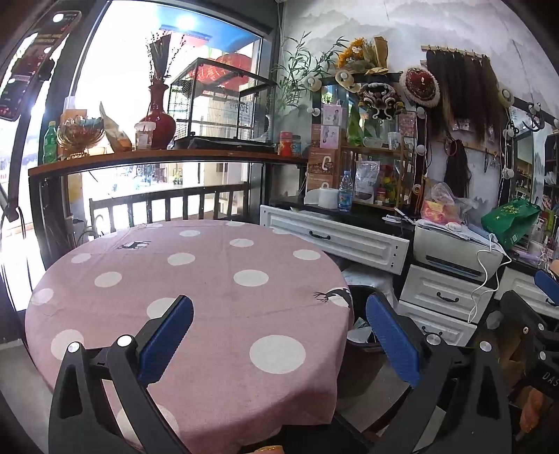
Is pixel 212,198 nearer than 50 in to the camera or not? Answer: Nope.
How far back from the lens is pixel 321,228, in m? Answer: It's about 0.955 m away.
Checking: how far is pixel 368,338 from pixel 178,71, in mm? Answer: About 1628 mm apart.
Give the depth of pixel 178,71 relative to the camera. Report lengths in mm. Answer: Somewhere near 898 mm.
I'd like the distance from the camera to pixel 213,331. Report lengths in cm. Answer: 26.8 cm or so.
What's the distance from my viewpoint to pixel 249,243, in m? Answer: 0.610 m or so.
